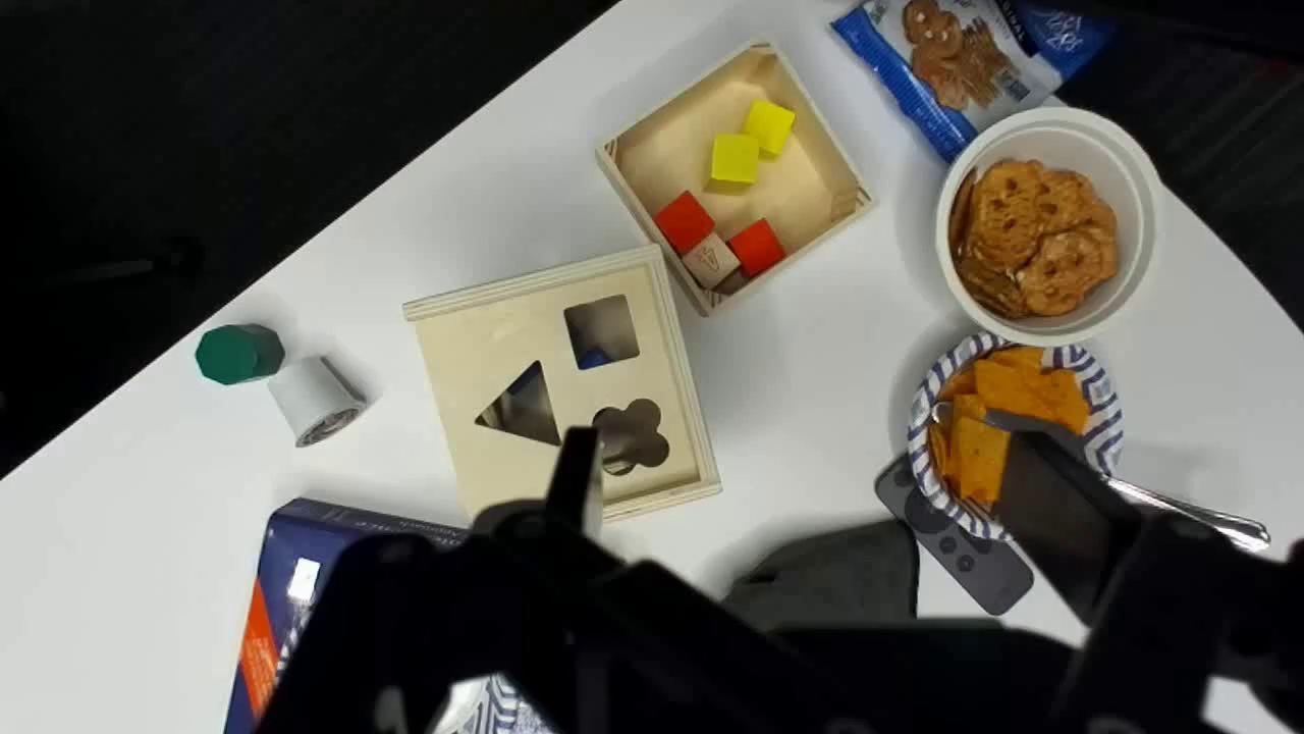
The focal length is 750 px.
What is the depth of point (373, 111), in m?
1.270
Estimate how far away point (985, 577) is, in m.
0.549
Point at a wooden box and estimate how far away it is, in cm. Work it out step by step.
Pixel: (808, 195)
Edges: (650, 237), (822, 118)
Apparent size = sqrt((822 - 650)**2 + (237 - 118)**2) = 209 px
Physical size ~ 13.5 cm
Depth = focal length * physical size / apparent size = 750 * 13.5 / 209 = 48.4 cm
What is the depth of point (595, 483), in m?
0.144
